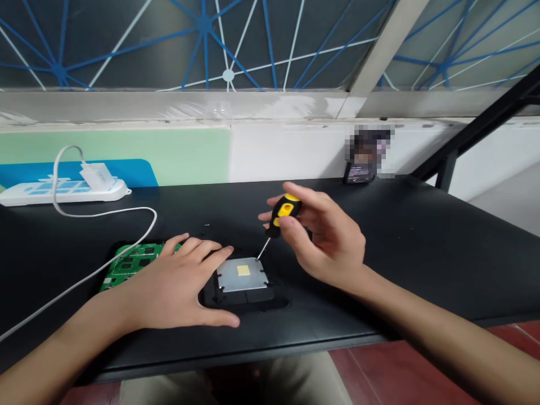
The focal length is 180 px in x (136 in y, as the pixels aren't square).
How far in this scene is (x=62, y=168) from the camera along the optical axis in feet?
0.97

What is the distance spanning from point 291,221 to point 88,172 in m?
0.37

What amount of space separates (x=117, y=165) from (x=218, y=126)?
253mm

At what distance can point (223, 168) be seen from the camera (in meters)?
0.42

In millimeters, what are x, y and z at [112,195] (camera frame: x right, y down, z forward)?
(-329, -20, 304)

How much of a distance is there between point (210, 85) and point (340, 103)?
292 millimetres

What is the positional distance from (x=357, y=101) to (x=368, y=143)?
129mm

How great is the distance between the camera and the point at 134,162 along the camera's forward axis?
1.087ft

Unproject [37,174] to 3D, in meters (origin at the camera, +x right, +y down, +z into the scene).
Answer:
(-0.512, -0.084, 0.272)

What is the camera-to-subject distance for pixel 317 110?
1.481 ft

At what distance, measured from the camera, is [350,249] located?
17.4 cm

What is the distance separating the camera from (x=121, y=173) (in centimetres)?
34.1

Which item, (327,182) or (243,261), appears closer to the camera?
(243,261)

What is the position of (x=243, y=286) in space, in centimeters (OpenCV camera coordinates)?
(-3.5, 14.4, 23.0)

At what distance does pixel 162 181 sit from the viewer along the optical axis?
39.5 centimetres

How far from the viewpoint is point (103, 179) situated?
0.28 meters

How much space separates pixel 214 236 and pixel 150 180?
0.861ft

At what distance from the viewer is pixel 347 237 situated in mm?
170

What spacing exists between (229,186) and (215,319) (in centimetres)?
35.2
